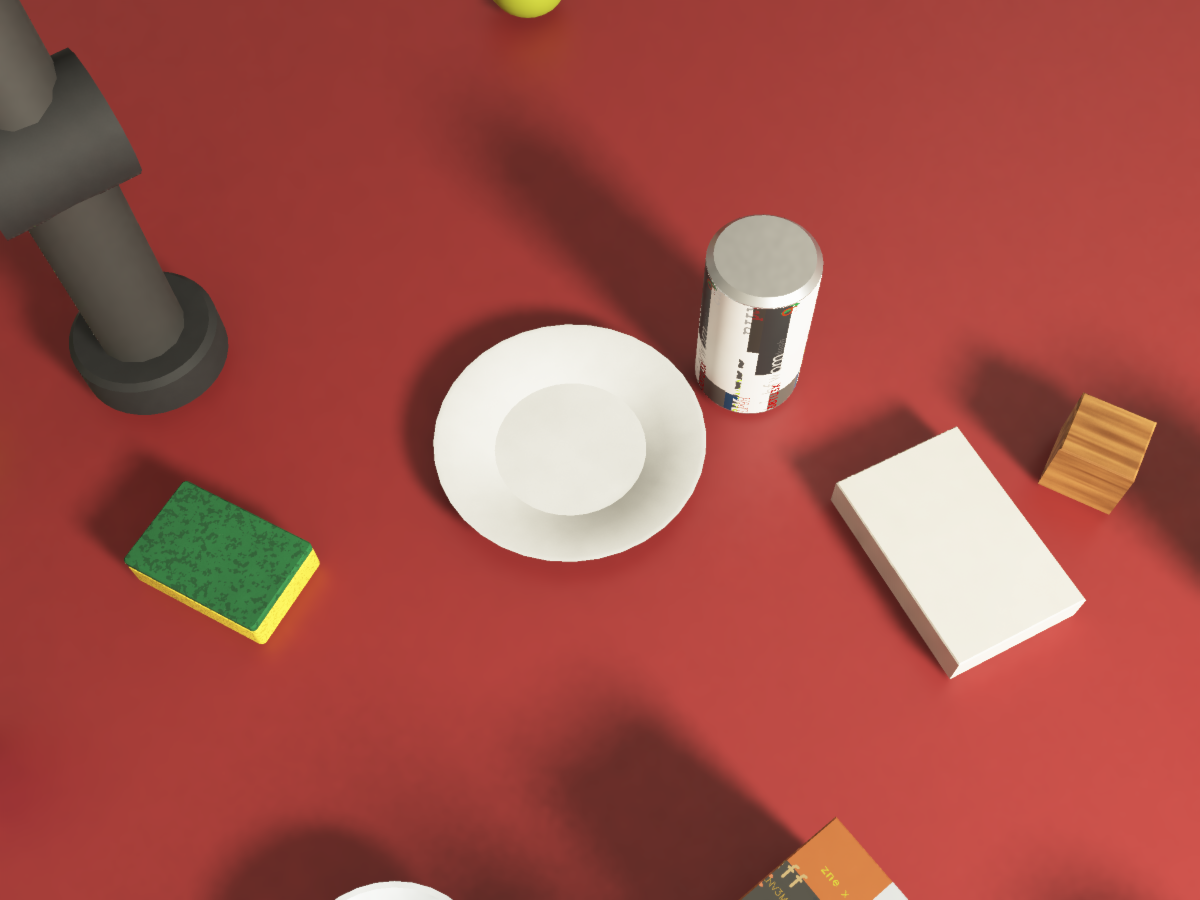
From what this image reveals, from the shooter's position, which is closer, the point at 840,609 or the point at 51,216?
the point at 51,216

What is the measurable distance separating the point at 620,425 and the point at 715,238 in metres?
0.139

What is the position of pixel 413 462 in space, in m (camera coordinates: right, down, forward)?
(-0.116, 0.008, 0.791)

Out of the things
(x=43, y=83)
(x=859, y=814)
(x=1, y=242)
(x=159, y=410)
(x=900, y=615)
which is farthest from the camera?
(x=1, y=242)

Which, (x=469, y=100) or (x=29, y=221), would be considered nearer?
(x=29, y=221)

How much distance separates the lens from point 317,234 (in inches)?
34.63

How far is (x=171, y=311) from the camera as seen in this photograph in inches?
30.70

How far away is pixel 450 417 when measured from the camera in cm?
78.8

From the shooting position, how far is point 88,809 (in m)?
0.689

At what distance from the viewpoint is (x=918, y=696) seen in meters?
0.715

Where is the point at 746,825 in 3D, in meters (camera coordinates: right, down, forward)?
(0.078, 0.201, 0.681)

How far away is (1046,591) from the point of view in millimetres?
719

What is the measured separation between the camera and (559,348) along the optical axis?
816 mm

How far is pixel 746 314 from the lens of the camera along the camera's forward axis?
710 millimetres

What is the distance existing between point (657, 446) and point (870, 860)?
0.941ft

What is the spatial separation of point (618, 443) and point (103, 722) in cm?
33.8

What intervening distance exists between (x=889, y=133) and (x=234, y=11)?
0.510 m
